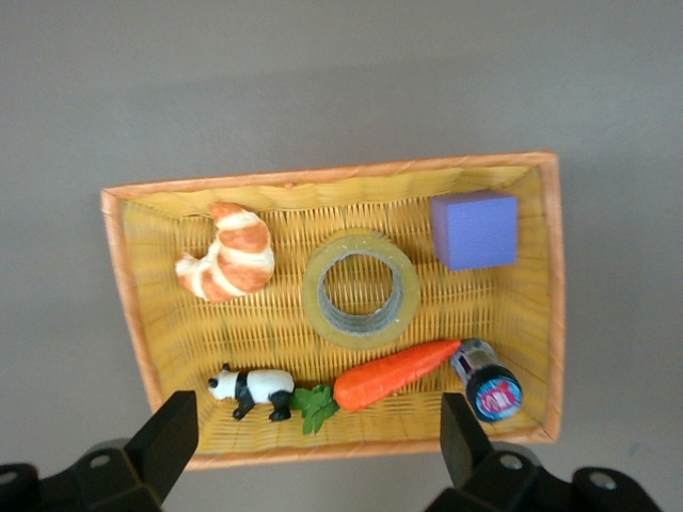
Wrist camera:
**Question:** I'm curious how wide the tape is.
Options: 109 mm | 61 mm | 19 mm | 34 mm
**Answer:** 109 mm

**Question:** Guess how far the cube is from the lens.
Options: 135 mm | 588 mm | 221 mm | 360 mm
**Answer:** 360 mm

**Question:** What distance is the tape from the camera at?
Options: 658 mm | 402 mm
**Answer:** 402 mm

**Question:** Between the croissant at x=238, y=264 and the cube at x=473, y=223, how far is it?
Options: 55 mm | 86 mm | 213 mm | 136 mm
**Answer:** 213 mm

